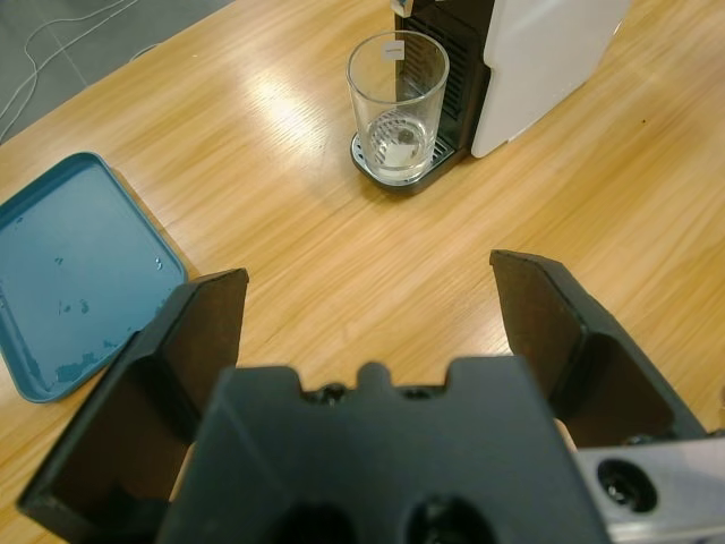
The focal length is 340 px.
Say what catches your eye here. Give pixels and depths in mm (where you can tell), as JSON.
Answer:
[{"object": "clear glass", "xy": [397, 108]}, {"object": "white coffee machine", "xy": [544, 58], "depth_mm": 263}, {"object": "teal tray", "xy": [74, 285], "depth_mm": 316}]

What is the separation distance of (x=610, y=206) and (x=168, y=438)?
0.367 m

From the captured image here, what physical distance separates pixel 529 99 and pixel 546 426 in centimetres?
33.8

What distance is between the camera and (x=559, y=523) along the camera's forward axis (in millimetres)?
38

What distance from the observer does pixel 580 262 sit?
289 mm

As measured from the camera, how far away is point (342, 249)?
1.018 feet

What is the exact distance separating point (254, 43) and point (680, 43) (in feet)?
1.666

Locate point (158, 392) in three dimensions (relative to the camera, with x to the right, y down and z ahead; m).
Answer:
(-0.048, 0.022, 0.076)

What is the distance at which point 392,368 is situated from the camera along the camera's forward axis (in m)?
0.270

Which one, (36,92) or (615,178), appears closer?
(615,178)

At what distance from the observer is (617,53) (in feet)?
1.214

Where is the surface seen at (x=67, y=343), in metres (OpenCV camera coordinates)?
(-0.271, 0.045, 0.297)

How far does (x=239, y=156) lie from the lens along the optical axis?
0.357 m

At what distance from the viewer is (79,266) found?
1.058 ft

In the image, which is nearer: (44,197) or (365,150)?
(365,150)

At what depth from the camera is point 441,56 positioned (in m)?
0.235

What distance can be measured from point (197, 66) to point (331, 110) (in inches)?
7.47

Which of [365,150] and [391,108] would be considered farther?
[365,150]
